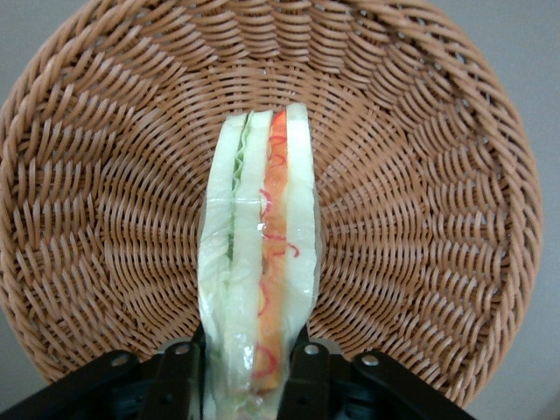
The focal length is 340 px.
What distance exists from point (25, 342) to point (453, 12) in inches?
12.46

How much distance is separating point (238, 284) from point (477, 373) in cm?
14.6

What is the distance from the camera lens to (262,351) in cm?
12.5

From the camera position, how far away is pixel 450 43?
15.4cm

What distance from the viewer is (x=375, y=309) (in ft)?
0.737

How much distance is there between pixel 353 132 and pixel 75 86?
15.3 centimetres

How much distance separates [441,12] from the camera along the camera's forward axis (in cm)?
15.0

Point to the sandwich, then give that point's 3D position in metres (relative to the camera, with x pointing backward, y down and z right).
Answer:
(259, 254), at (-0.138, 0.016, -0.009)

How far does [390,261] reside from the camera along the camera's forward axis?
216 millimetres

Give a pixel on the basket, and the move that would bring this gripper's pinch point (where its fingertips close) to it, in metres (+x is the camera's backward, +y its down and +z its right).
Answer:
[421, 174], offset (-0.046, -0.077, 0.098)

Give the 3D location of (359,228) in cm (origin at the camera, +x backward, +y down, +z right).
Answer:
(-21.4, 0.9, 4.8)

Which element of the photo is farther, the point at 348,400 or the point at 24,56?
the point at 24,56

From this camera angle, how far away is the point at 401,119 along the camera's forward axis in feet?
0.651

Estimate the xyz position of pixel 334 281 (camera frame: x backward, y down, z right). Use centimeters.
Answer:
(-22.3, 4.4, 3.4)

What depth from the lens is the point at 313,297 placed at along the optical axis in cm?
13.8

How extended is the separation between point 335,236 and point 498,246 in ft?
0.292

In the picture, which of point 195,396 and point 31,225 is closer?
point 195,396

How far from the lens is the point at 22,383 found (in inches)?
10.41

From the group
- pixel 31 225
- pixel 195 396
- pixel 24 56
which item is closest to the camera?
pixel 195 396
